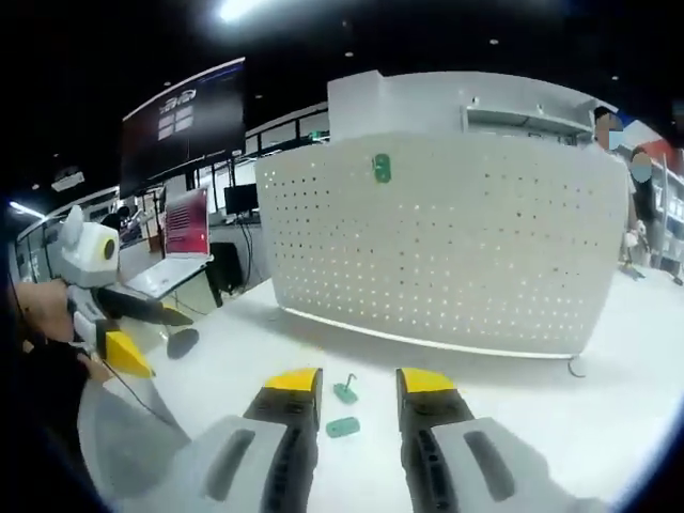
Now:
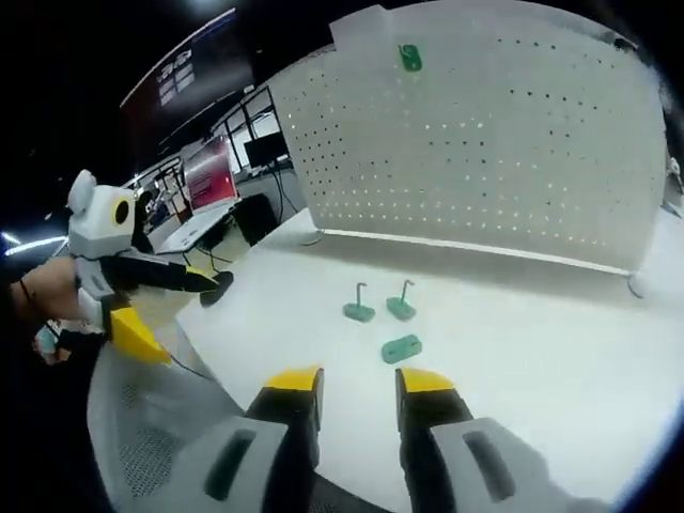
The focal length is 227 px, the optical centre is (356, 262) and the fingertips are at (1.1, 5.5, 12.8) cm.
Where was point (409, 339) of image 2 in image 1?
[351, 420]
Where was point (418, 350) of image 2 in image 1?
[356, 429]
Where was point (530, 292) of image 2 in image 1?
[473, 384]
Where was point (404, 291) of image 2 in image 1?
[349, 381]
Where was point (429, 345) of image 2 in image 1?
[367, 426]
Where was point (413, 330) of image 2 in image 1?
[354, 413]
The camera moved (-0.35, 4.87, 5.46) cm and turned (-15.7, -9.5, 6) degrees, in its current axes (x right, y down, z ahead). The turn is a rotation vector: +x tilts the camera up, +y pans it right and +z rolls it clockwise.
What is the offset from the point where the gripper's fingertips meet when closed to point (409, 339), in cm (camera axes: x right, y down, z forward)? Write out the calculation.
Match in image 1: (351, 420)
Lens distortion: too large to triangulate
Depth by eye ≈ 24.0 cm
Right of the camera ≈ 6.0 cm
Down from the camera ≈ 8.6 cm
Offset = (right, down, depth) - fingertips = (6.0, 8.6, 24.0) - (1.1, 5.5, 12.8) = (4.9, 3.1, 11.2) cm
Is that point where the fingertips would close? no
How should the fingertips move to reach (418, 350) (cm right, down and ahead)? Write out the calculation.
Match in image 1: (356, 429)
Lens distortion: too large to triangulate
Depth by eye ≈ 23.0 cm
Right of the camera ≈ 6.8 cm
Down from the camera ≈ 9.6 cm
Offset = (right, down, depth) - fingertips = (6.8, 9.6, 23.0) - (1.1, 5.5, 12.8) = (5.7, 4.1, 10.2) cm
Is that point where the fingertips would close? no
